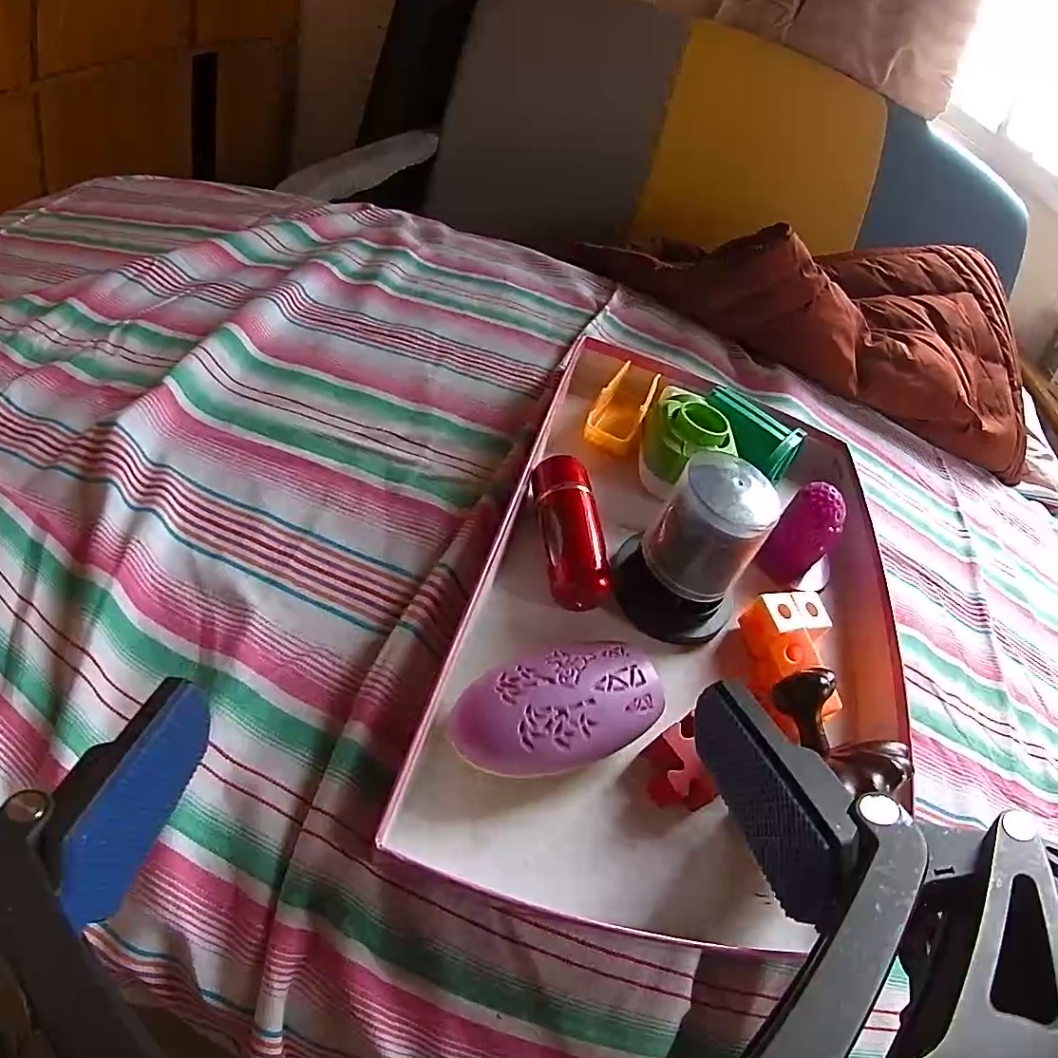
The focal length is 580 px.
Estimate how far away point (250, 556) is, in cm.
23.2
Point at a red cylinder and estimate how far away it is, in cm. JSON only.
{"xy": [557, 483], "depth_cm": 24.7}
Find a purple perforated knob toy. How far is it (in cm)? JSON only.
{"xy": [811, 521], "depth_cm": 24.5}
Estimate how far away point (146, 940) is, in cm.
12.5
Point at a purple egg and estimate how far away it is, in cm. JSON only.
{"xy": [557, 710], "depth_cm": 17.1}
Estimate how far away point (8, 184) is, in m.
0.581
